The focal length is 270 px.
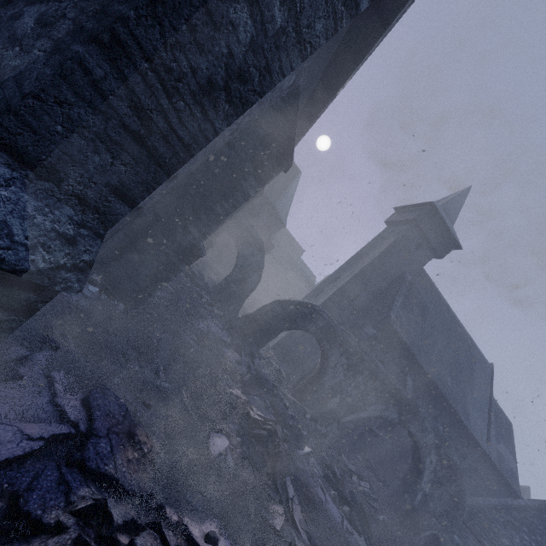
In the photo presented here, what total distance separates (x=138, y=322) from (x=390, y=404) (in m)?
12.6

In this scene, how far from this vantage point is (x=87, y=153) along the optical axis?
48.9 inches

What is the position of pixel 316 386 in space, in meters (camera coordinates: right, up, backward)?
(2.06, -5.31, -12.82)

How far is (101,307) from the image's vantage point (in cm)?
498

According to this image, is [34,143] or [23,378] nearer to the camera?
[34,143]

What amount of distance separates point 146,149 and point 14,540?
2757mm

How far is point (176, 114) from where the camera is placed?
4.49ft

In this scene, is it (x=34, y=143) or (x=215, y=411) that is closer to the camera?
(x=34, y=143)

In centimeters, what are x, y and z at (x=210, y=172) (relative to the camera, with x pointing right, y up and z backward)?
(-137, 220, -598)

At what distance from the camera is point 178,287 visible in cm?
1041

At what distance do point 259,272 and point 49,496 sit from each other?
11.4 m

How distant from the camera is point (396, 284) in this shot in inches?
767

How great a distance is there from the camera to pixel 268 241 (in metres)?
25.3

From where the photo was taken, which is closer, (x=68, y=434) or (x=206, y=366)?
(x=68, y=434)

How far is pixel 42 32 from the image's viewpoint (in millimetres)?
1257

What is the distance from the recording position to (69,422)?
9.46ft

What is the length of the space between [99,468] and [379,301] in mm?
18839

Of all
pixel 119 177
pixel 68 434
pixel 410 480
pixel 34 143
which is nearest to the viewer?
pixel 34 143

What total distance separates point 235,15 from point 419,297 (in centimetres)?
2222

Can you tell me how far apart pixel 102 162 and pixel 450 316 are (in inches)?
1042

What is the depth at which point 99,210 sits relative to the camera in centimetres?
143

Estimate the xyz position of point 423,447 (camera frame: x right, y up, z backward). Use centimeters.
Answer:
(752, -872, -1364)

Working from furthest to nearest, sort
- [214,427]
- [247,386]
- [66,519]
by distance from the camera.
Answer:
[247,386] → [214,427] → [66,519]
